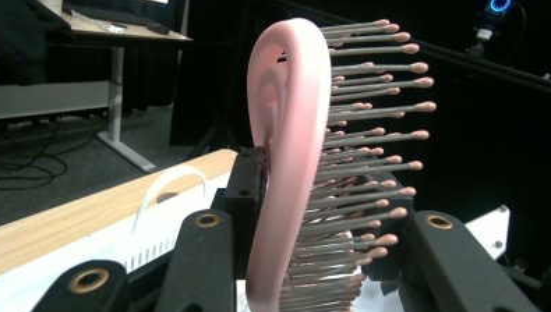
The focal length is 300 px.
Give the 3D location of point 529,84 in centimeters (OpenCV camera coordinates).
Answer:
(87.8, -24.9, 102.9)

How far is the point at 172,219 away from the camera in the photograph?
45.7 cm

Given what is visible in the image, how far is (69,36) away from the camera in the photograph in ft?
3.01

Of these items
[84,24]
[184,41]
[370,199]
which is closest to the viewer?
[370,199]

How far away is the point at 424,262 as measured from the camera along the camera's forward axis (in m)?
0.06

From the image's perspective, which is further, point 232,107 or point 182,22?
point 182,22

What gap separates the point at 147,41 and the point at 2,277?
1.04 metres

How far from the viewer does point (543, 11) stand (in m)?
1.01

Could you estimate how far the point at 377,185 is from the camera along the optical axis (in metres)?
0.08

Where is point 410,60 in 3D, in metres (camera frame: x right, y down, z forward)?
(0.542, -0.383, 1.200)

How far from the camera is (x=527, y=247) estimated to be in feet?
3.76

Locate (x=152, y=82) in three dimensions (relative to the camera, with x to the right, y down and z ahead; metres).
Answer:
(-0.910, -0.544, 2.243)

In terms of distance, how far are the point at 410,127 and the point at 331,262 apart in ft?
4.27

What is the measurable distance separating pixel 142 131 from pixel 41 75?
4.095ft

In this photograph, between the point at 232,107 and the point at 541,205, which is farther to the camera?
the point at 232,107

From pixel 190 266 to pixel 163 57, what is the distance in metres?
2.43

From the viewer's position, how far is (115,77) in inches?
63.12

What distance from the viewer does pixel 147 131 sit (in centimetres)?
204.9

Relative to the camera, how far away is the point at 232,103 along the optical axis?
1.60m

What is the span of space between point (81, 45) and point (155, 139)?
3.455 ft

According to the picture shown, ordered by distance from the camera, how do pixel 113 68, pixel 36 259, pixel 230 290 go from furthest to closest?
pixel 113 68, pixel 36 259, pixel 230 290

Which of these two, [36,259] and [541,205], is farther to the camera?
[541,205]

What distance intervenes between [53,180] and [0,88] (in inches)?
17.40
